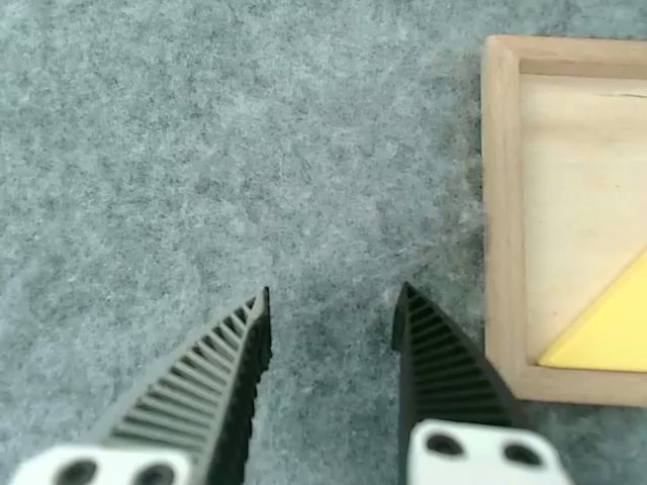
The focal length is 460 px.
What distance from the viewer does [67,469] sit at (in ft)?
0.225

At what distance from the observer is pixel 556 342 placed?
141mm

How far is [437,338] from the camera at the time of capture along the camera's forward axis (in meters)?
0.108

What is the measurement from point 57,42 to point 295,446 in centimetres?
16.6

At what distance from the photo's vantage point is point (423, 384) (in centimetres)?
9.4

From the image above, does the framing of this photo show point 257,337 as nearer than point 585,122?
Yes

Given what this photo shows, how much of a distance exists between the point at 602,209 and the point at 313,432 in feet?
0.389

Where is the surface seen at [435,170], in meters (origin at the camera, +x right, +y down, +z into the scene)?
(0.039, -0.026, 0.159)

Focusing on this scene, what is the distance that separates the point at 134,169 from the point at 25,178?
0.038m

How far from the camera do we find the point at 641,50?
0.160 m

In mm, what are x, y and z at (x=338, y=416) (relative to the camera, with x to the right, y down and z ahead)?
(4, 53, 142)

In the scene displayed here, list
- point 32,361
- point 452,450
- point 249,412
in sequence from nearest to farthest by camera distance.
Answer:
point 452,450, point 249,412, point 32,361

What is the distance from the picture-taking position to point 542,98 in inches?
6.30

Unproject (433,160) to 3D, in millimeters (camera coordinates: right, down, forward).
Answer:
(38, -30, 159)

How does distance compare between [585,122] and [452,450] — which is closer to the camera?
[452,450]

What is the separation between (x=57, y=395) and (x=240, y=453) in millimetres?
83

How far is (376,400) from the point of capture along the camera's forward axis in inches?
5.63

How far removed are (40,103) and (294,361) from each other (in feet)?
0.423

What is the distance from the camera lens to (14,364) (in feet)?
0.481

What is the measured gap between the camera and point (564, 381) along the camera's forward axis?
0.136 metres

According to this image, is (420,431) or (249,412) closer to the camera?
(420,431)

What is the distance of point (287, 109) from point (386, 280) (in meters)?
0.070

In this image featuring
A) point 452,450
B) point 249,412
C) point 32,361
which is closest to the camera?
point 452,450
